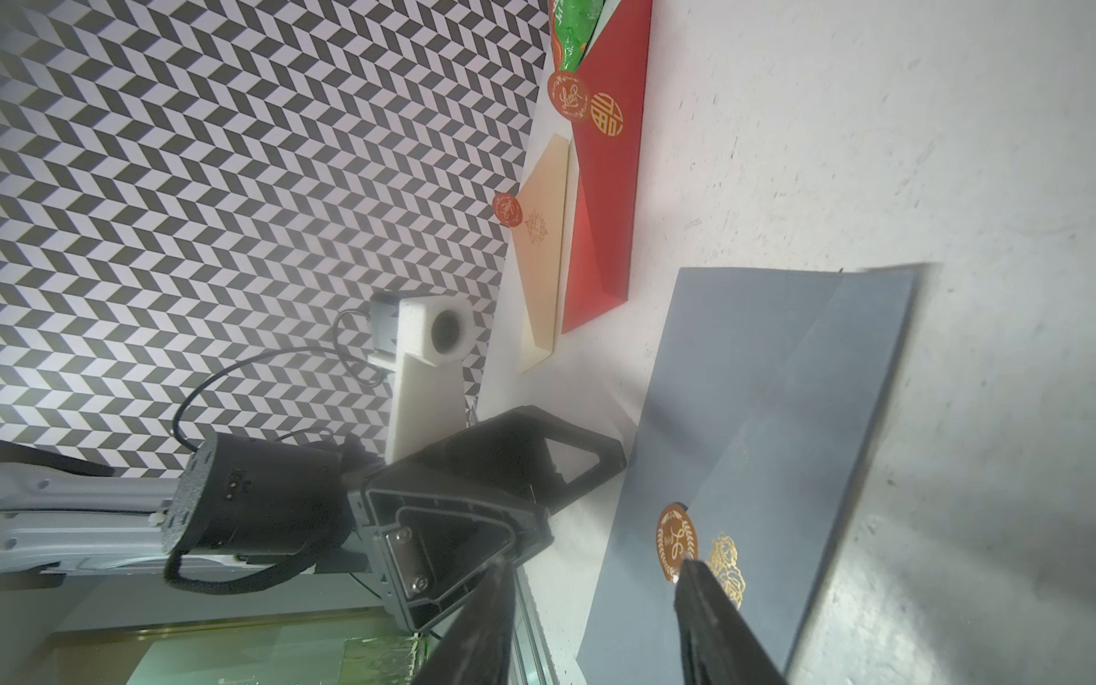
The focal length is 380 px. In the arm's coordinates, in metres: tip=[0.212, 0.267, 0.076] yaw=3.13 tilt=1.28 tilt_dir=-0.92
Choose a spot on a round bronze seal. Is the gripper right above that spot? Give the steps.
Round bronze seal: pixel (675, 538)
Where the gripper would land: (768, 568)
Error right in the picture ≈ -0.044 m
Error up in the picture ≈ 0.007 m
Picture right, in the arm's axes = (cos(yaw), sin(yaw)) = (cos(3.13), sin(3.13)) = (-1.000, 0.012)
Picture up, in the arm's axes = (-sin(yaw), cos(yaw)) = (-0.012, -1.000)
Move = error right × picture right + error up × picture up = -0.044 × (-1.000, 0.012) + 0.007 × (-0.012, -1.000) = (0.044, -0.008) m
New position = tip + move = (0.212, 0.267) + (0.044, -0.008) = (0.256, 0.259) m
Length of the move = √(0.044² + (-0.008)²) = 0.045 m
Lined up (within 0.02 m)? 0.045 ≥ 0.02, so no
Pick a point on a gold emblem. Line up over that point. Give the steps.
Gold emblem: pixel (607, 115)
Where the gripper would land: (768, 568)
Error right in the picture ≈ -0.040 m
Error up in the picture ≈ 0.227 m
Picture right, in the arm's axes = (cos(yaw), sin(yaw)) = (cos(3.13), sin(3.13)) = (-1.000, 0.012)
Picture up, in the arm's axes = (-sin(yaw), cos(yaw)) = (-0.012, -1.000)
Move = error right × picture right + error up × picture up = -0.040 × (-1.000, 0.012) + 0.227 × (-0.012, -1.000) = (0.037, -0.227) m
New position = tip + move = (0.212, 0.267) + (0.037, -0.227) = (0.249, 0.040) m
Length of the move = √(0.037² + (-0.227)²) = 0.230 m
Lined up before the move (within 0.02 m)? 0.230 ≥ 0.02, so no
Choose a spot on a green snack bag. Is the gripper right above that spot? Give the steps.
Green snack bag: pixel (568, 36)
Where the gripper would land: (768, 568)
Error right in the picture ≈ -0.116 m
Error up in the picture ≈ 0.427 m
Picture right, in the arm's axes = (cos(yaw), sin(yaw)) = (cos(3.13), sin(3.13)) = (-1.000, 0.012)
Picture up, in the arm's axes = (-sin(yaw), cos(yaw)) = (-0.012, -1.000)
Move = error right × picture right + error up × picture up = -0.116 × (-1.000, 0.012) + 0.427 × (-0.012, -1.000) = (0.111, -0.428) m
New position = tip + move = (0.212, 0.267) + (0.111, -0.428) = (0.323, -0.161) m
Length of the move = √(0.111² + (-0.428)²) = 0.442 m
Lined up (within 0.02 m)? 0.442 ≥ 0.02, so no
